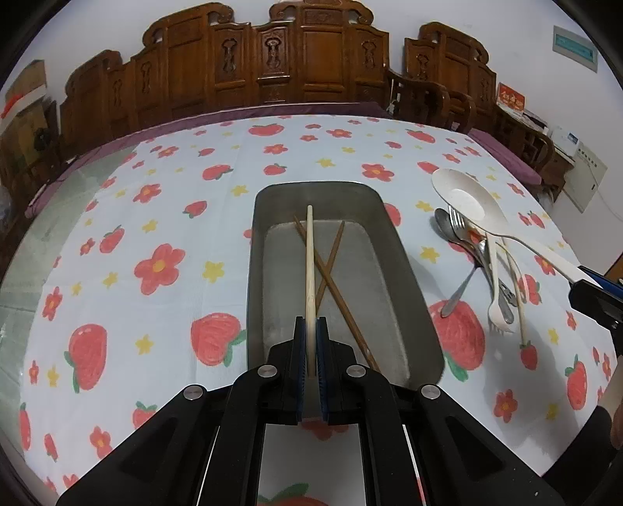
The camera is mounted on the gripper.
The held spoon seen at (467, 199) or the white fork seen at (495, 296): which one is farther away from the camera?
The white fork
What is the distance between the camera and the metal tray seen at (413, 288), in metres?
0.17 m
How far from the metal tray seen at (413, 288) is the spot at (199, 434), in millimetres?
164 mm
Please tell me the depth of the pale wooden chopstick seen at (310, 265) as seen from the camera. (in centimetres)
16 cm
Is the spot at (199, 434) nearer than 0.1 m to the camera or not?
Yes
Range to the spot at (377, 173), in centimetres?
36 cm
